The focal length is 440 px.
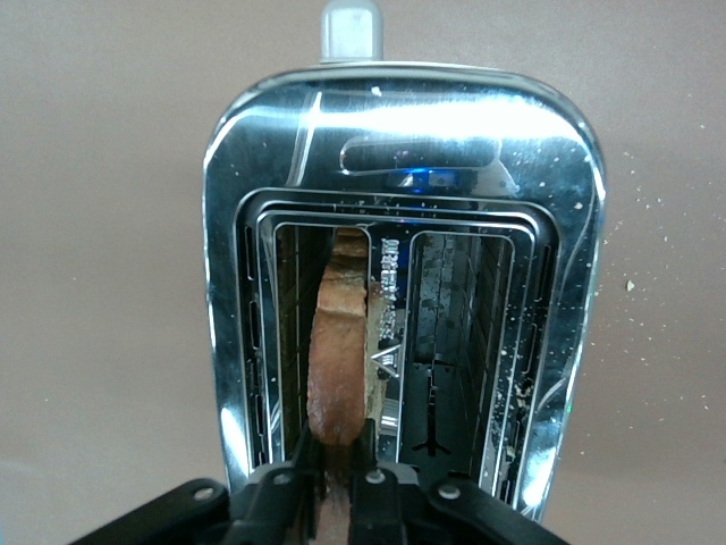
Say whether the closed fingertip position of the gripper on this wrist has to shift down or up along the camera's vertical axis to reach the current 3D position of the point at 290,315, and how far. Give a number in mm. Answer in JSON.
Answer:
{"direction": "up", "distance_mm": 46}

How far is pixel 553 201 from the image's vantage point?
149 mm

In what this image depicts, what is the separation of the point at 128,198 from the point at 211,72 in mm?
127

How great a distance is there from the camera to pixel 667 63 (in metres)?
0.287

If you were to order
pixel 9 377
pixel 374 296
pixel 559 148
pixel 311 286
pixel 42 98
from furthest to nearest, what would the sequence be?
1. pixel 9 377
2. pixel 42 98
3. pixel 311 286
4. pixel 374 296
5. pixel 559 148

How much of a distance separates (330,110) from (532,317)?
10.4 centimetres

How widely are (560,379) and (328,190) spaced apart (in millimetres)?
115

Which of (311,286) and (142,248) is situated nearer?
(311,286)

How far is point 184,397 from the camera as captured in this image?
1.392 ft

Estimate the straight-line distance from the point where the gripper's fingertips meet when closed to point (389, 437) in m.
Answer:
0.033

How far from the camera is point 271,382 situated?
18.8cm

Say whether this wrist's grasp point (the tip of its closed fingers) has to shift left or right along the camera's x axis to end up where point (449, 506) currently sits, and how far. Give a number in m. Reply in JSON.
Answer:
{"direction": "right", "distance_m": 0.030}

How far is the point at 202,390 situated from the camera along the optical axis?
1.373 ft

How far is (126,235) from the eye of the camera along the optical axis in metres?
0.376

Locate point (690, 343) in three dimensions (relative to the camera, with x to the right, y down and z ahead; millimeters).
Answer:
(256, 52, 344)

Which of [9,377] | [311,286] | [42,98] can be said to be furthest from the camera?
[9,377]

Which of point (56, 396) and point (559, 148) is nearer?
point (559, 148)

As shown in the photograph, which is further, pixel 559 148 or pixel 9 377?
pixel 9 377

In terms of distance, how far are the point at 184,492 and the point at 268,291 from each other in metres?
0.082

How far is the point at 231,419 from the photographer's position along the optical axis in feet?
0.637

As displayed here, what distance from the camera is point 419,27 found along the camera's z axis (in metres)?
0.298

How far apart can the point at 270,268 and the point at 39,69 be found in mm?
316

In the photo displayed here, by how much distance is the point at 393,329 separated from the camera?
17.1cm

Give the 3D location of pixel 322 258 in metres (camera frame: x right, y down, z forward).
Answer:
(-0.020, -0.009, 0.204)

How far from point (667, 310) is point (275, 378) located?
31.2cm

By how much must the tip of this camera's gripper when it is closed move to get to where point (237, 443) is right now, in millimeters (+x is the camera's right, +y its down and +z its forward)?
(-48, 13, 33)

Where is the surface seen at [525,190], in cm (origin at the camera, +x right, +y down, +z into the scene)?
(5.4, -3.0, 14.8)
